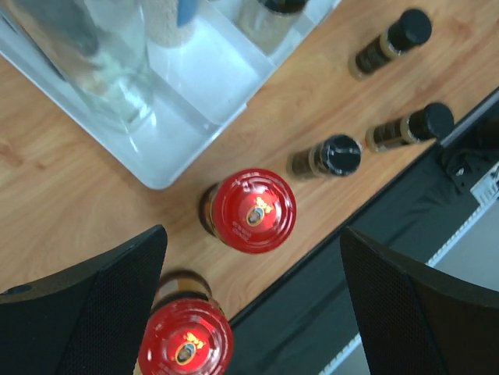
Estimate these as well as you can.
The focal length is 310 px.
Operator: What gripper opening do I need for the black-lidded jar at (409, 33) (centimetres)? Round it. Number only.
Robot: 3
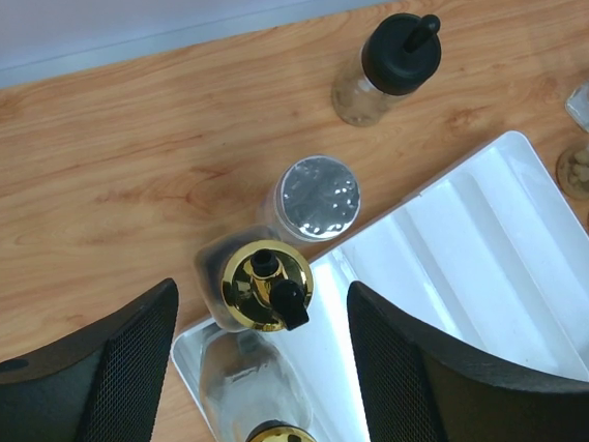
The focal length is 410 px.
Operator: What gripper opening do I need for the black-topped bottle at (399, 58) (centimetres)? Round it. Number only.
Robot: 6
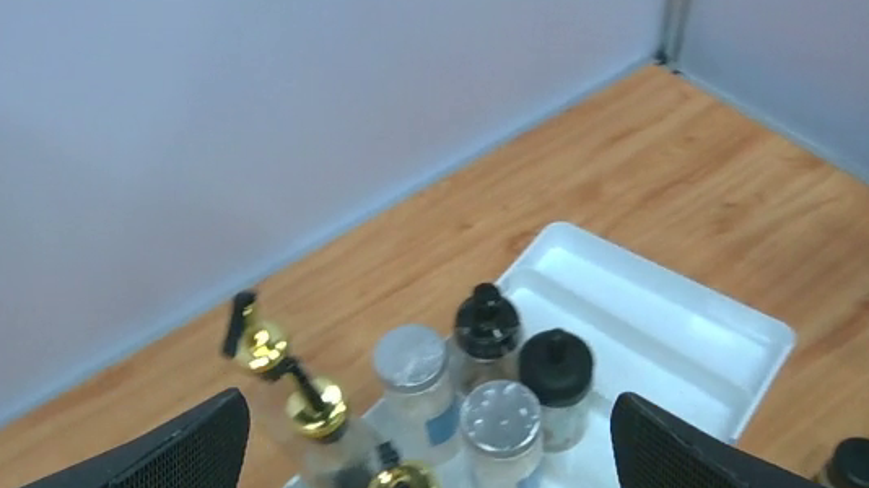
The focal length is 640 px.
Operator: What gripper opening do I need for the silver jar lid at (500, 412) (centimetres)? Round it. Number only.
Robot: 6
